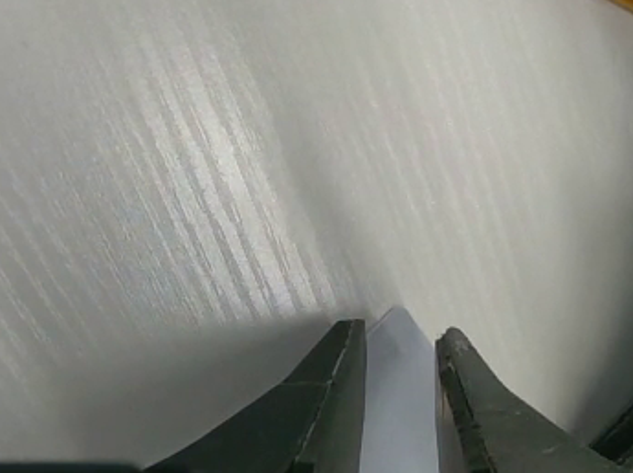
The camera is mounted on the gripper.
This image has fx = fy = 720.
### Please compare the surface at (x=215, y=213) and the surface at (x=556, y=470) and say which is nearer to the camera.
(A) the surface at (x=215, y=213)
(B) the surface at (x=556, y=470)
B

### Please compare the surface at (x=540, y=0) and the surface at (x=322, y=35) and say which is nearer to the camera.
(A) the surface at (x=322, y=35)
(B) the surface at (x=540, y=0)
A

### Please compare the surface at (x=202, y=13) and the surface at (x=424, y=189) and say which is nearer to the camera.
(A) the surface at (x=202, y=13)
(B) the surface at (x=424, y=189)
A

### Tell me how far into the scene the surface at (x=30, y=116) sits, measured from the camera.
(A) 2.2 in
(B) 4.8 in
B

